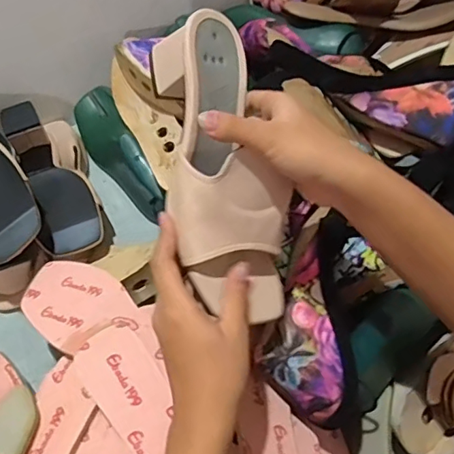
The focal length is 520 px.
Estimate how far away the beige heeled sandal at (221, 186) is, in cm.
38.8
